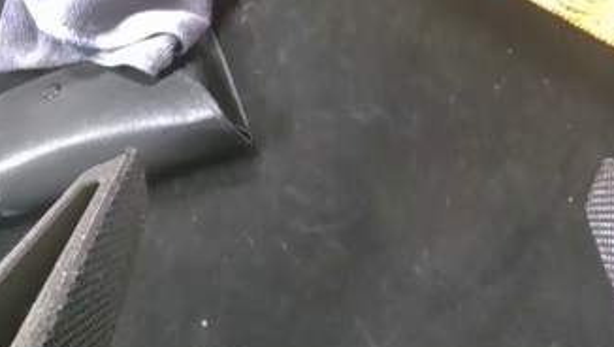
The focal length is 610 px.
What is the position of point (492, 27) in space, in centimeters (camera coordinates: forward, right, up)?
(30.7, 9.3, 7.2)

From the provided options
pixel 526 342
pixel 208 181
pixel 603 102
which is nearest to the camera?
pixel 526 342

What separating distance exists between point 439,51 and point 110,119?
6.51 inches

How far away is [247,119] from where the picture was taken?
1.059 feet

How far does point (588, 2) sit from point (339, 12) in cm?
12.1

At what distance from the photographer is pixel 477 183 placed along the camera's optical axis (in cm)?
28.8

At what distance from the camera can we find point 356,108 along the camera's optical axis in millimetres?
311

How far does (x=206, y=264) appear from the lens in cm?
30.7

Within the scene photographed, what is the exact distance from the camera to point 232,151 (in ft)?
1.014

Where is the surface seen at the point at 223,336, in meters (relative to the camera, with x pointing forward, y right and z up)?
(0.295, -0.041, -0.079)

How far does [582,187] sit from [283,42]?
16.7cm

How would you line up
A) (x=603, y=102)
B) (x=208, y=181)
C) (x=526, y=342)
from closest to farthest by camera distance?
1. (x=526, y=342)
2. (x=603, y=102)
3. (x=208, y=181)

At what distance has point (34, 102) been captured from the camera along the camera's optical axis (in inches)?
12.44

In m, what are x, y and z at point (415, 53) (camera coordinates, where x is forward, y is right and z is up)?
(0.312, 0.055, 0.060)

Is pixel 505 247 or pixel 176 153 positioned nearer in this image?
pixel 505 247

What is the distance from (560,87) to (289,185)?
0.457 feet

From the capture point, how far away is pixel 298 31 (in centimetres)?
32.9

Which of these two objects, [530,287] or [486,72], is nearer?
[530,287]

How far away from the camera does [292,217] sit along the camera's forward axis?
303 mm

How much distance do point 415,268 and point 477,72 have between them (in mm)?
101

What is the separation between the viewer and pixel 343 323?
284mm

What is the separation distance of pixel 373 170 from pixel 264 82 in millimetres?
76
